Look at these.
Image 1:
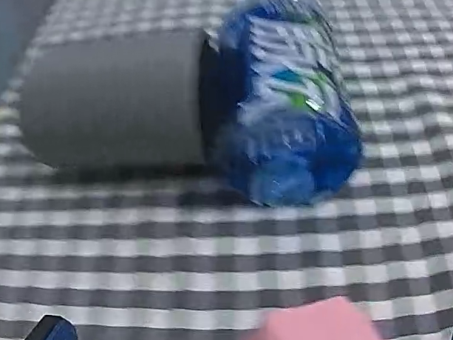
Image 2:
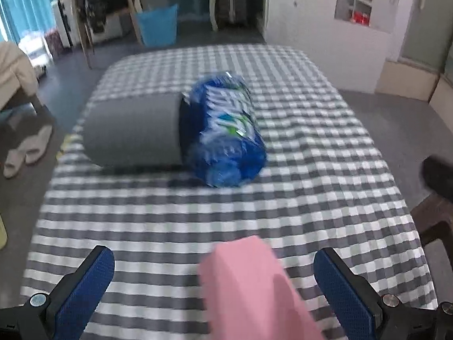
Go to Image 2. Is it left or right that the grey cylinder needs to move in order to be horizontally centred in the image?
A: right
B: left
A
